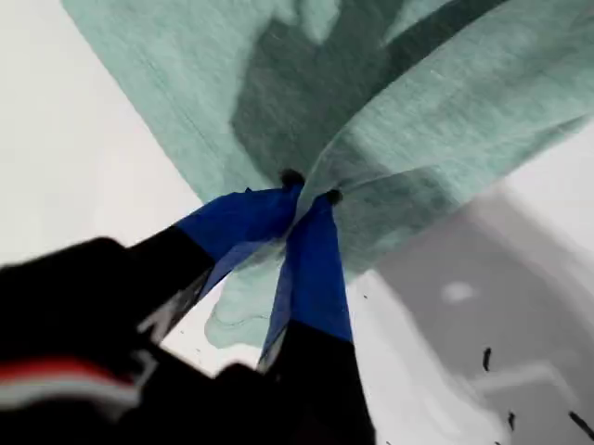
<question>Which is closer to where the photo was taken from, point <550, 187> or point <376, 358>? Use a full sentence.</question>
<answer>Comparing how far point <550, 187> and point <376, 358> are from the camera, the nearer is point <550, 187>.</answer>
<question>Estimate depth: point <526, 383>. Use a full sentence.</question>
<answer>From where the picture was taken, point <526, 383> is about 17.3 cm away.</answer>
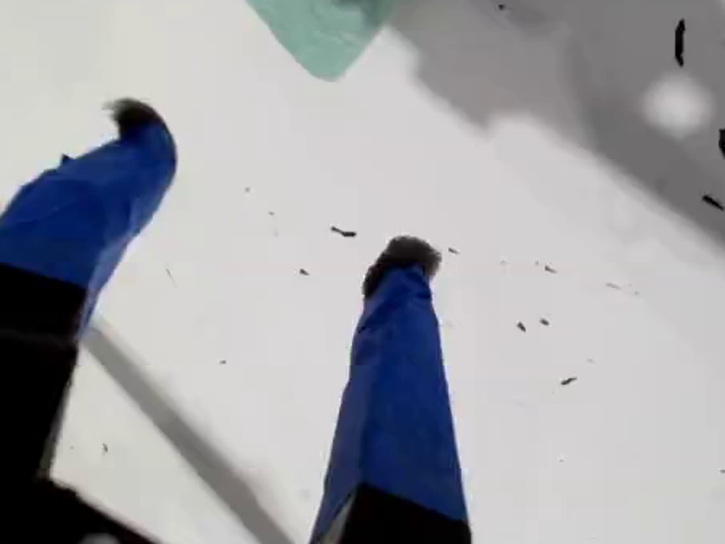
<question>Estimate depth: point <348, 55>. Use a full sentence.</question>
<answer>From where the picture was taken, point <348, 55> is about 24.7 cm away.</answer>
